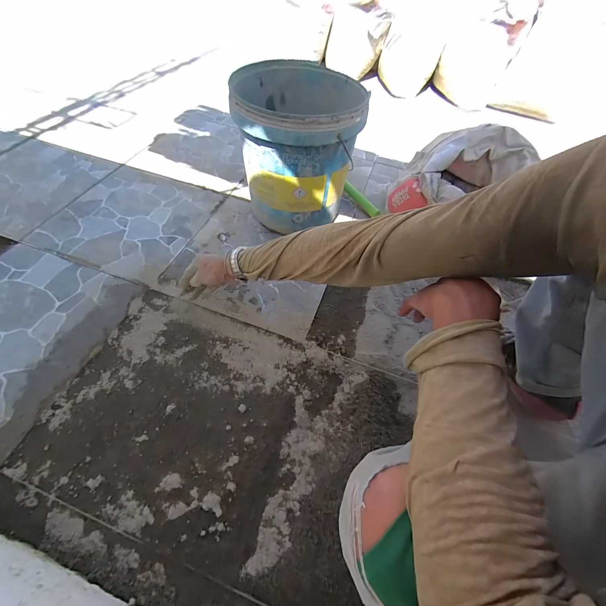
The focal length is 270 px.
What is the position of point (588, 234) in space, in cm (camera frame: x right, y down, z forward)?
(18.9, -4.5, 18.1)

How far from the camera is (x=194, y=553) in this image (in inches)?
16.84

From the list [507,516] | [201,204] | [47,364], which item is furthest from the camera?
[201,204]

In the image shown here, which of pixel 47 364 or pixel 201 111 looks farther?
pixel 201 111

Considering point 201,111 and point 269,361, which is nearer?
point 269,361

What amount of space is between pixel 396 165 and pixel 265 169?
0.627 m

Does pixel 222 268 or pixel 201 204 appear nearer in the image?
pixel 222 268

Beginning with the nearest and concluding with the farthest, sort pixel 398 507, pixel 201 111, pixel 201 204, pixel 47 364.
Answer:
pixel 398 507, pixel 47 364, pixel 201 204, pixel 201 111

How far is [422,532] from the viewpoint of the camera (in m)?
0.195

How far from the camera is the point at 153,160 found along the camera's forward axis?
0.960 meters

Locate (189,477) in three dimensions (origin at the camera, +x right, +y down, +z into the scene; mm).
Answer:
(-199, 305, 479)

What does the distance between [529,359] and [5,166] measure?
1522 mm

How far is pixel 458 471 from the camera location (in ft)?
0.637

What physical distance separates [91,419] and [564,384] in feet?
2.902

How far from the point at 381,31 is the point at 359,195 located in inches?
38.92

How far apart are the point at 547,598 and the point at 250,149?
0.754 meters

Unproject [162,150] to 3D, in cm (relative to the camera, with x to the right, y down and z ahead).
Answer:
(-51.2, -55.6, 99.4)

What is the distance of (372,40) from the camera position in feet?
4.087

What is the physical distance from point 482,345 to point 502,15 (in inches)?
63.18

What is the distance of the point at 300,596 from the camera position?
16.02 inches

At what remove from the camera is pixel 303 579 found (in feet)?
1.371

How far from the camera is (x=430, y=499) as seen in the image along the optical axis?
7.79 inches

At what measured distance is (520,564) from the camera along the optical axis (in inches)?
6.26
